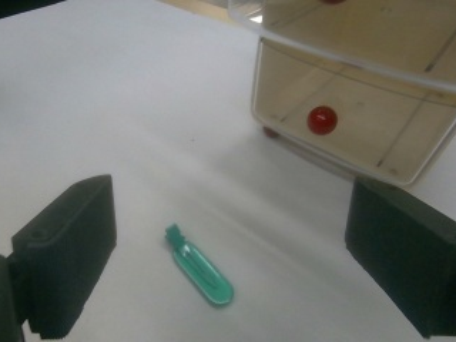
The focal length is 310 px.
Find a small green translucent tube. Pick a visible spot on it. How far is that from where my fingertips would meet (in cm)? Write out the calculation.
Where the fingertips would meet: at (227, 189), depth ~ 11.2 cm
Small green translucent tube: at (201, 271), depth ~ 17.7 cm
Ahead = object depth - fingertip depth = 17.7 - 11.2 = 6.5 cm
Right of the fingertips ~ -1.0 cm
Down from the fingertips ~ 5.1 cm
Straight-line distance = sqrt(ahead**2 + right**2 + down**2) = sqrt(6.5**2 + (-1.0)**2 + 5.1**2) = 8.3 cm
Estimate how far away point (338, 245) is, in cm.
19.3
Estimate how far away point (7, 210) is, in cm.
21.2
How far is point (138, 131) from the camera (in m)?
0.271
